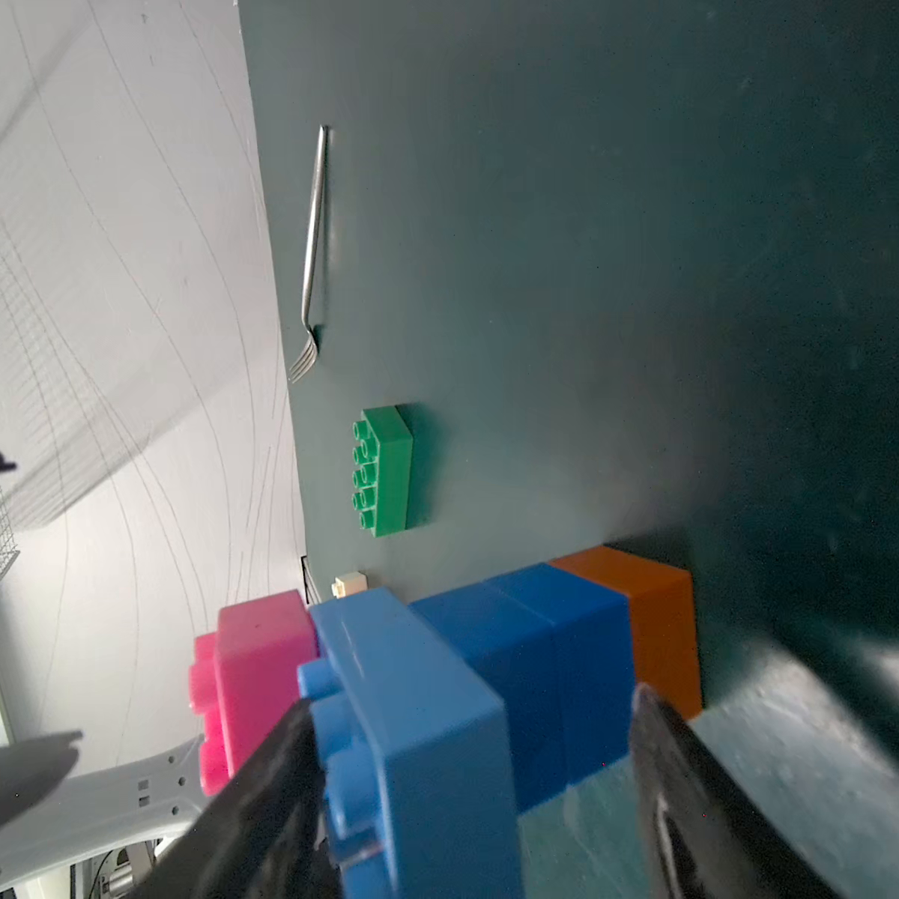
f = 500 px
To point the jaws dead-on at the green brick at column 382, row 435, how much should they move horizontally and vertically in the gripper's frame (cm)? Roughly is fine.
4 cm left; 3 cm down
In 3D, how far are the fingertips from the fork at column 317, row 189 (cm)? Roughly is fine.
38 cm
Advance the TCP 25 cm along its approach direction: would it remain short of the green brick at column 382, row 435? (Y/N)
N
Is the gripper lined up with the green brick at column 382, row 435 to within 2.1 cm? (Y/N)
N
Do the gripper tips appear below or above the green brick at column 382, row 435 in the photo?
below
